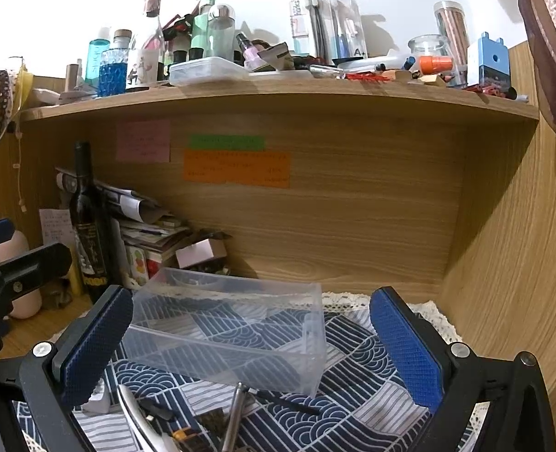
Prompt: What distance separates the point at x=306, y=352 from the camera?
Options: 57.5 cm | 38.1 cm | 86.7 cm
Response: 38.1 cm

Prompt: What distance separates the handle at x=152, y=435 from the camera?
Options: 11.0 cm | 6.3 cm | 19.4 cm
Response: 19.4 cm

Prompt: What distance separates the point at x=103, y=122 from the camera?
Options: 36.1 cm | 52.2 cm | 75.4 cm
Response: 52.2 cm

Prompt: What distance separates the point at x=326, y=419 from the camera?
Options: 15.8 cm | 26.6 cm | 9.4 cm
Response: 26.6 cm

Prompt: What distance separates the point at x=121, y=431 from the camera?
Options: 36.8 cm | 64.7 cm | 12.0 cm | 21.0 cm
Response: 21.0 cm

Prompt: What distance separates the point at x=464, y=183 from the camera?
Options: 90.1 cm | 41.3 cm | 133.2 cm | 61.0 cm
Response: 41.3 cm

